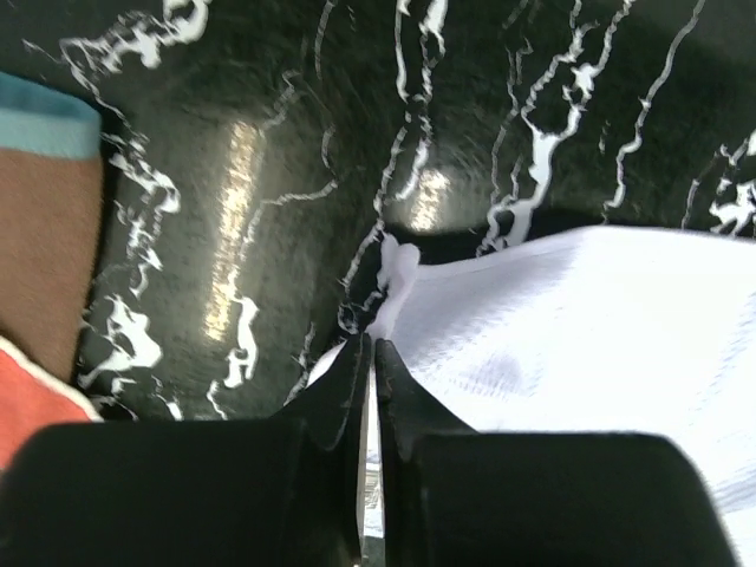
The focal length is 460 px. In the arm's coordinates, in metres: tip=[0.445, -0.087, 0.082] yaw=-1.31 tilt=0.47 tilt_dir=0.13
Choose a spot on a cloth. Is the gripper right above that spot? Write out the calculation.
Cloth: at (51, 165)
Spot straight below the gripper: (366, 271)
Gap right in the picture: about -0.116 m
Gap up in the picture: about 0.050 m
Picture right, in the arm's axes = (cos(yaw), sin(yaw)) = (cos(-1.31), sin(-1.31)) = (0.258, -0.966)
Picture up, in the arm's axes = (-sin(yaw), cos(yaw)) = (0.966, 0.258)
Move = gap right * picture right + gap up * picture up = -0.116 * (0.258, -0.966) + 0.050 * (0.966, 0.258) = (0.018, 0.125) m
New position = tip + move = (0.445, -0.087) + (0.018, 0.125) = (0.463, 0.038) m
Length of the move = sqrt(0.018^2 + 0.125^2) = 0.126 m
Lined up (within 0.02 m)? 0.126 >= 0.02, so no
